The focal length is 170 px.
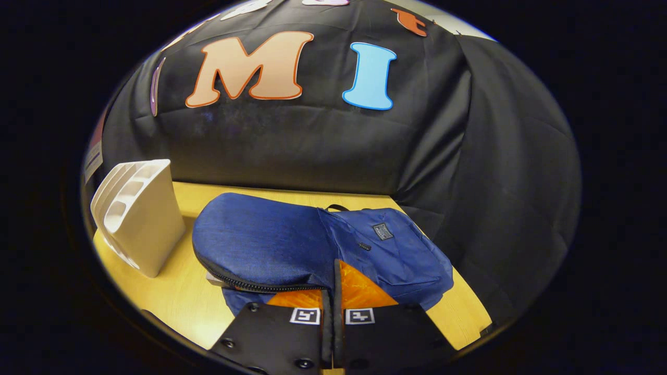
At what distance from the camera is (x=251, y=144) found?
1.573ft

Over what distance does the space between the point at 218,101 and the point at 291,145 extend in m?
0.32

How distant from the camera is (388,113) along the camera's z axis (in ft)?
1.67

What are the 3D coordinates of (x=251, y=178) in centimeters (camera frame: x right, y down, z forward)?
(-29.8, -5.5, 55.2)

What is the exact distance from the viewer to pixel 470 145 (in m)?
0.59

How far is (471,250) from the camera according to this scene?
57.4cm

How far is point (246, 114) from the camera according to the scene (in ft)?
1.37

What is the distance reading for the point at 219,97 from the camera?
13.81 inches

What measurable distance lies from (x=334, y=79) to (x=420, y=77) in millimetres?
363

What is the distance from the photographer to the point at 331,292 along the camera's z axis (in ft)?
0.30

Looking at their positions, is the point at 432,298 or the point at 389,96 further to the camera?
the point at 389,96

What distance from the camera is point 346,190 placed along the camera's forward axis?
635 mm

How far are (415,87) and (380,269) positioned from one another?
688mm

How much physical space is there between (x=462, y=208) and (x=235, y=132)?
104.0 cm

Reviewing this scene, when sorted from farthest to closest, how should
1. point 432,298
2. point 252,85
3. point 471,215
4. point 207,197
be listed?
1. point 471,215
2. point 207,197
3. point 252,85
4. point 432,298

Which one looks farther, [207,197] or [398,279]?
[207,197]

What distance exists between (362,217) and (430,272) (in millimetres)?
177

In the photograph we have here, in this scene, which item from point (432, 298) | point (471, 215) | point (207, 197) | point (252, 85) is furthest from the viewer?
point (471, 215)

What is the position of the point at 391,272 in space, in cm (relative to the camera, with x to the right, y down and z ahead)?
(7.8, 12.4, 19.6)

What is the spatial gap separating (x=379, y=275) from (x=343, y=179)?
0.46 m

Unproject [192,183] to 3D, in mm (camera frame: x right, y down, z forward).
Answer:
(-601, -45, 515)

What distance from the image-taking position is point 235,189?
1.784 ft
